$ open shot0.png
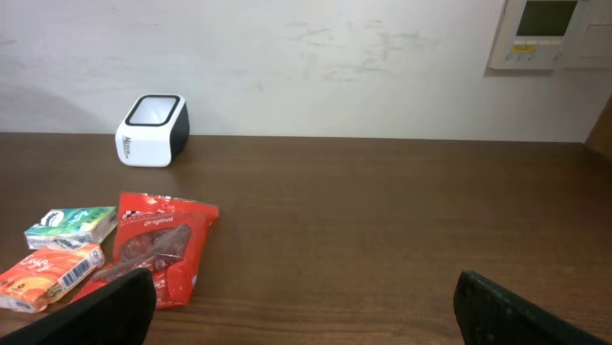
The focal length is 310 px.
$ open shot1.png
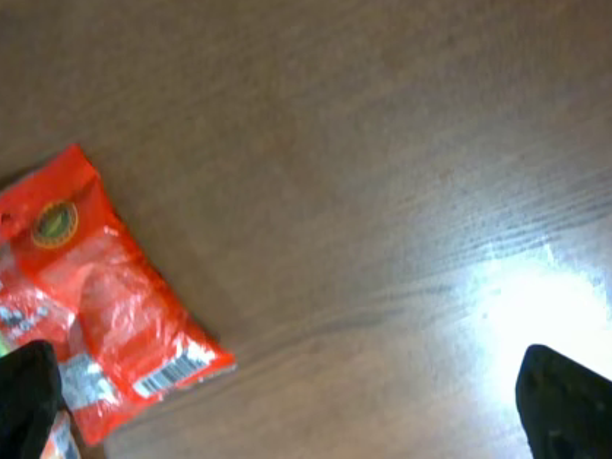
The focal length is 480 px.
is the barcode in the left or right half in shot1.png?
Left.
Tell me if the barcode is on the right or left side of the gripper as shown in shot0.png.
Left.
